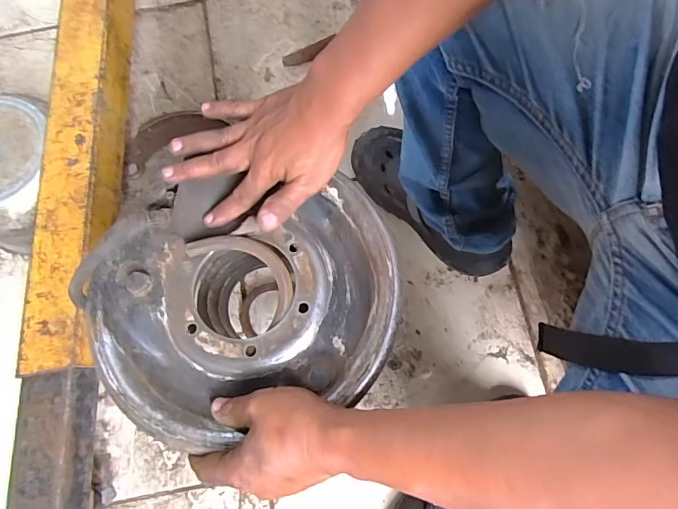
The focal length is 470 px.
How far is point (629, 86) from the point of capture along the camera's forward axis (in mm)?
374

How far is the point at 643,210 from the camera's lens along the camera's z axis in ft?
1.190

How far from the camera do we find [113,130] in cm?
63.8

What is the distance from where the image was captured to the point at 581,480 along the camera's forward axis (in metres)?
0.222

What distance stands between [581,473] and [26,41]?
1.014 metres

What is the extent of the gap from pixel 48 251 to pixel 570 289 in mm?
695

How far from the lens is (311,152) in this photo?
15.25 inches

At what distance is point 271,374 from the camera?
15.65 inches

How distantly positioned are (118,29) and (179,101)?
15.4 cm

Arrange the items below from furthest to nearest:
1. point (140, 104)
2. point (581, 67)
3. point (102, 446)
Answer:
1. point (140, 104)
2. point (102, 446)
3. point (581, 67)

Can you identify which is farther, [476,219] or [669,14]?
[476,219]

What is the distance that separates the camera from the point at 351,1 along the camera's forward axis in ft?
2.760

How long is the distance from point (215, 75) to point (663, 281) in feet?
2.378

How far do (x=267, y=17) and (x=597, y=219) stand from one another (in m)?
0.675

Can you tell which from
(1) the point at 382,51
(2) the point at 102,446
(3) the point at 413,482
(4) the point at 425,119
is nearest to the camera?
(3) the point at 413,482

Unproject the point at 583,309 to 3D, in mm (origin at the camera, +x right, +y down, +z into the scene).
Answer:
(211, 48, 408)

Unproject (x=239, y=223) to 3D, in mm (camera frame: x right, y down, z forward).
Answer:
(-90, -28, 429)

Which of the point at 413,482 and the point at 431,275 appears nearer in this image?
the point at 413,482

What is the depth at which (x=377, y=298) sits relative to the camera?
40.3 cm

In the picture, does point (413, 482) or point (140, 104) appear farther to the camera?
point (140, 104)

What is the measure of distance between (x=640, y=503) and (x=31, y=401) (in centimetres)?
57.1

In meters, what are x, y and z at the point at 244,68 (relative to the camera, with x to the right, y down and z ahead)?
(-0.161, -0.318, 0.811)

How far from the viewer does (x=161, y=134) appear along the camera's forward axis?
2.465 ft
